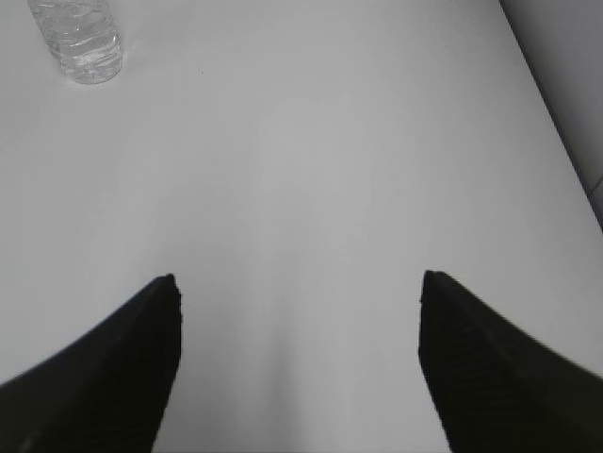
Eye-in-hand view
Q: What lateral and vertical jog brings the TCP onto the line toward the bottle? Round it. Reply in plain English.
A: The sideways and vertical offset from the gripper's axis to the bottle is 21 cm left and 4 cm up.
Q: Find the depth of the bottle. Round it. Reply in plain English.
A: The range from the camera to the bottle is 46 cm.
